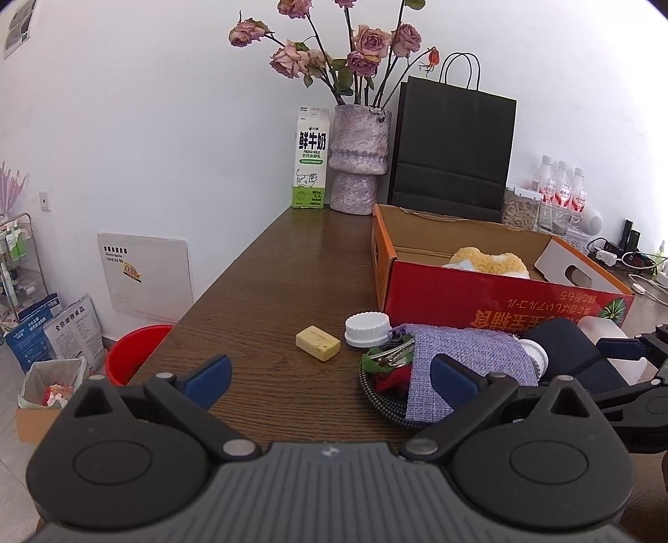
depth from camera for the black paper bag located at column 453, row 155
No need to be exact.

60 centimeters.

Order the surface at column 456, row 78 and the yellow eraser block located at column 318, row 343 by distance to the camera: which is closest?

The yellow eraser block located at column 318, row 343.

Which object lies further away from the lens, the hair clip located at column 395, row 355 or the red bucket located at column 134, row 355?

The red bucket.

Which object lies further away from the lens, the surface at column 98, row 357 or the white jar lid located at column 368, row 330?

The surface at column 98, row 357.

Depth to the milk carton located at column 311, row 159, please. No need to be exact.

66 centimeters.

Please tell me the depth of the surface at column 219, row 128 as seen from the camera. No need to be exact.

73 centimeters.

